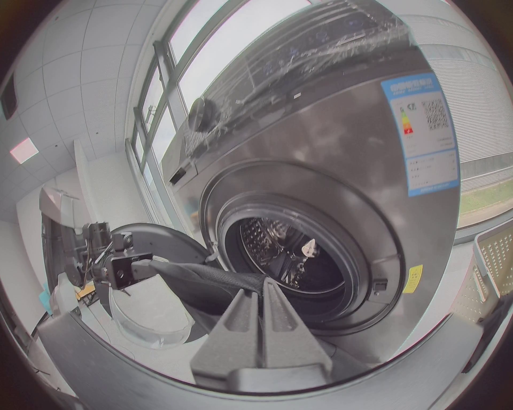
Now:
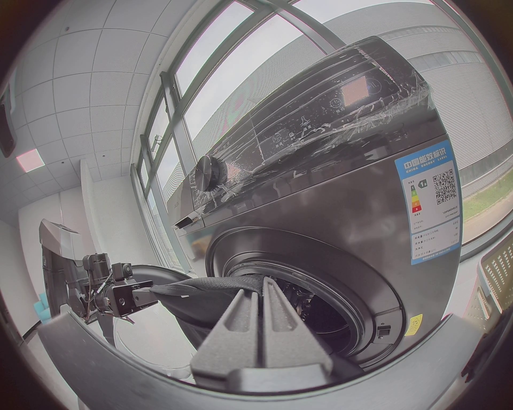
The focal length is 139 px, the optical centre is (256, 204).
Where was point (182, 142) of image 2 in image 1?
[177, 110]
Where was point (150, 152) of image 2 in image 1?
[145, 124]
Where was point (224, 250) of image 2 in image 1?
[217, 197]
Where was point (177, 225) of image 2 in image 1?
[171, 181]
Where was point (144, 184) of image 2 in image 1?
[139, 158]
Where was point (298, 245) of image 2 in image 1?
[289, 177]
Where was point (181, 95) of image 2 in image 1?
[175, 63]
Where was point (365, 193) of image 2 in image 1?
[355, 112]
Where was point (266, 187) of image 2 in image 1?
[257, 116]
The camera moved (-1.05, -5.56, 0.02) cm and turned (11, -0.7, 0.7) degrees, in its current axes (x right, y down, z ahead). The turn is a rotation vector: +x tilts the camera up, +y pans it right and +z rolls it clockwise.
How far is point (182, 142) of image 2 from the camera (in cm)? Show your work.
Match in image 1: (177, 110)
Lens distortion: too large to triangulate
Estimated depth ≈ 132.1 cm
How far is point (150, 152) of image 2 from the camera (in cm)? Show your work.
Match in image 1: (145, 124)
Lens distortion: too large to triangulate
Estimated depth ≈ 222.0 cm
